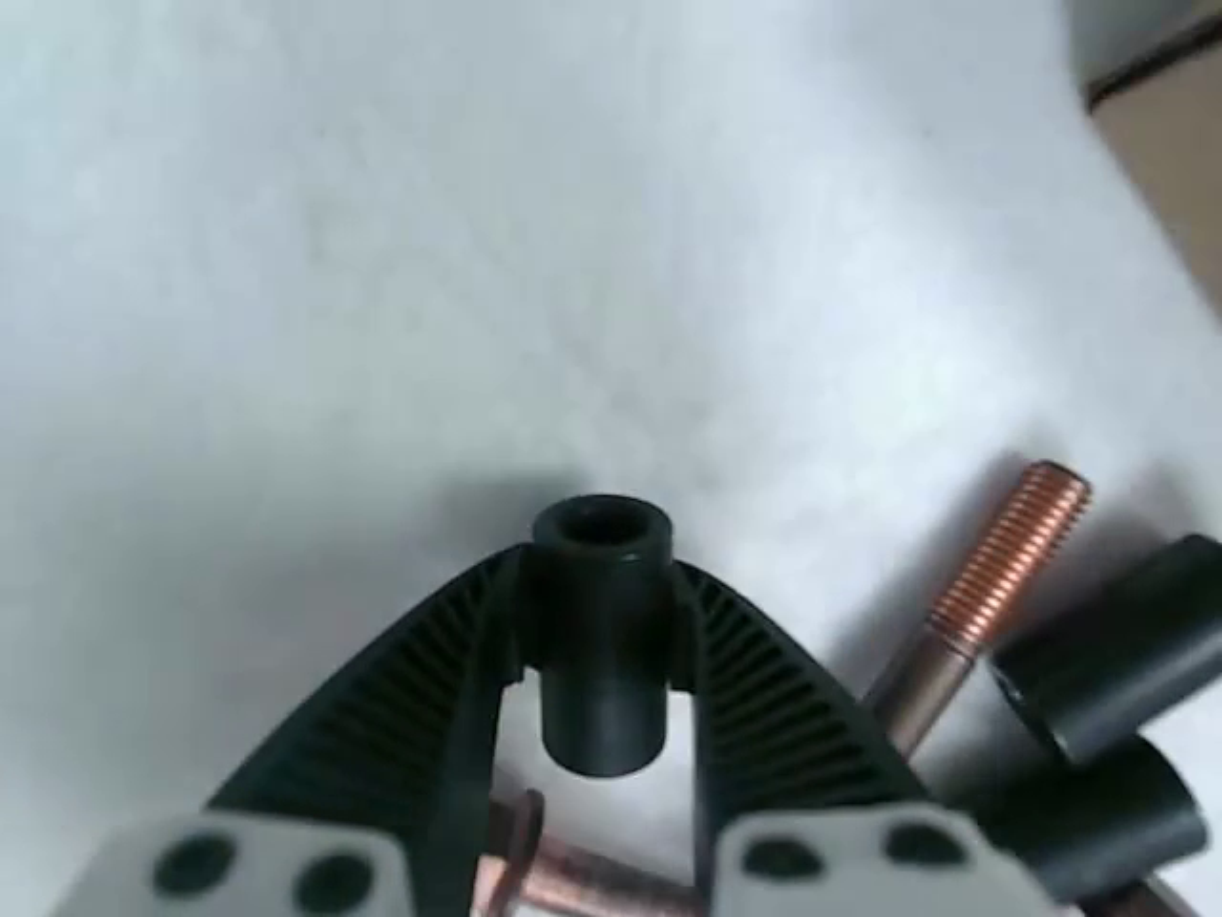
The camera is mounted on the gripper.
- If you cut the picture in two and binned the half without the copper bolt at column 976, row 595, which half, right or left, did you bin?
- Left.
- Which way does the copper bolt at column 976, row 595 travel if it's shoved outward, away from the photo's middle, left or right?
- Right.
